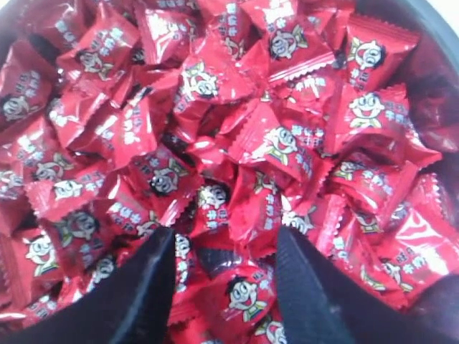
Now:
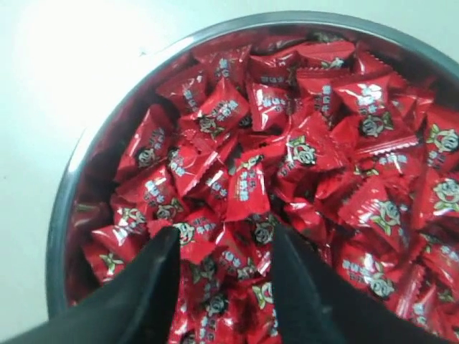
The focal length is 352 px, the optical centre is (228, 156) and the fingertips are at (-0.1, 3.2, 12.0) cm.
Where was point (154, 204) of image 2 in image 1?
[32, 163]
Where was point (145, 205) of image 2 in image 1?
[19, 165]
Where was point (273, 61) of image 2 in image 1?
out of view
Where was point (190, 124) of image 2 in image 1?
[71, 63]
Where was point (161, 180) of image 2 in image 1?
[37, 133]
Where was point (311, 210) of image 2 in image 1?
[214, 148]
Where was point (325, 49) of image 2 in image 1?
out of view
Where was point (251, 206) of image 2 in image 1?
[136, 148]
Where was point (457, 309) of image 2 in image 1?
[383, 239]
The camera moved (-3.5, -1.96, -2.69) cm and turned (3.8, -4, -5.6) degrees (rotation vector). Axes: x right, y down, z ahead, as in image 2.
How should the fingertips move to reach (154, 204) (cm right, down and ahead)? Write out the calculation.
In image 1: (32, 163)
Lens distortion: small
Without the rotation = (32, 163) rotated by (-3.8, 4, 5.6) degrees = (62, 168)
Parallax in x = 62 - 154 = -92 px
Pixels from centre = 62 - 228 = -166 px
Depth = (focal length * move right - pixels from centre * move ahead) / parallax = (352 * (-3.5) - (-166) * (-2.69)) / (-92) = (-1232 - 446.54) / (-92) = -1678.54 / (-92) = 18.2 cm
Right of the camera = (x - centre x) * depth / focal length = (154 - 228) * 18.2 / 352 = -3.8 cm
Down from the camera = (y - centre y) * depth / focal length = (204 - 156) * 18.2 / 352 = 2.5 cm
Offset = (right, down, depth) - fingertips = (-3.8, 2.5, 18.2) - (-0.1, 3.2, 12.0) = (-3.7, -0.7, 6.2) cm
Between the fingers? no
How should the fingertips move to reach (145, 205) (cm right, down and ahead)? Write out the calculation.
In image 1: (19, 165)
Lens distortion: small
Without the rotation = (19, 165) rotated by (-3.8, 4, 5.6) degrees = (50, 169)
Parallax in x = 50 - 145 = -95 px
Pixels from centre = 50 - 228 = -178 px
Depth = (focal length * move right - pixels from centre * move ahead) / parallax = (352 * (-3.5) - (-178) * (-2.69)) / (-95) = (-1232 - 478.82) / (-95) = -1710.82 / (-95) = 18.0 cm
Right of the camera = (x - centre x) * depth / focal length = (145 - 228) * 18.0 / 352 = -4.2 cm
Down from the camera = (y - centre y) * depth / focal length = (205 - 156) * 18.0 / 352 = 2.5 cm
Offset = (right, down, depth) - fingertips = (-4.2, 2.5, 18.0) - (-0.1, 3.2, 12.0) = (-4.1, -0.7, 6.0) cm
Between the fingers? no
